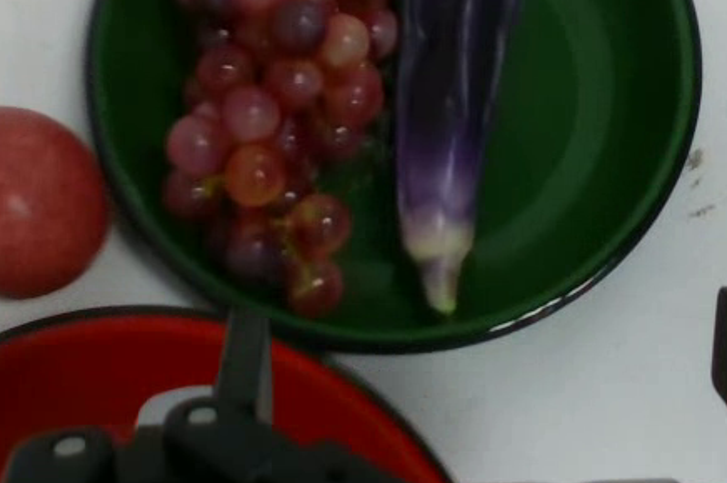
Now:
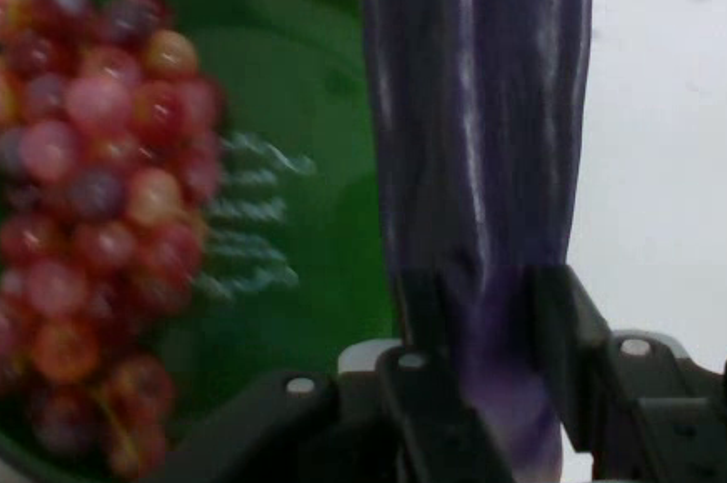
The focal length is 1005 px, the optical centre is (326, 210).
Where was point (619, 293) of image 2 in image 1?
out of view
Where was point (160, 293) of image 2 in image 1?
[340, 138]
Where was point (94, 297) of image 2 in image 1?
[282, 131]
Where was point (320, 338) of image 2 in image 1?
[482, 202]
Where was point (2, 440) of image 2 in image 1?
[187, 260]
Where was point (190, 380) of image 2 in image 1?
[356, 229]
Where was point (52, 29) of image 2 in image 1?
out of view
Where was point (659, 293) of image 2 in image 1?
out of view
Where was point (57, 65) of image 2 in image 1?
out of view
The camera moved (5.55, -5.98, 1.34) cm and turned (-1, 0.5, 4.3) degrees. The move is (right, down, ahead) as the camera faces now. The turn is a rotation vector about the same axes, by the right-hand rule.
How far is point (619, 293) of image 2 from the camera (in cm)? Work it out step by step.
Same point in image 1: out of view, so can't triangulate
Depth by eye: about 36.6 cm
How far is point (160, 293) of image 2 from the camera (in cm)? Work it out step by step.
Same point in image 1: (340, 138)
Lens distortion: small
Corrected for the turn = (340, 138) rotated by (1, -0.5, -4.3) degrees = (325, 120)
Shift in y = 120 - 293 = -173 px
Pixels from centre = 120 - 210 = -90 px
Depth = (focal length * move down - pixels from centre * move ahead) / shift = (1005 * (-5.98) - (-90) * 1.34) / (-173) = (-6009.9 - (-120.6)) / (-173) = -5889.3 / (-173) = 34.0 cm
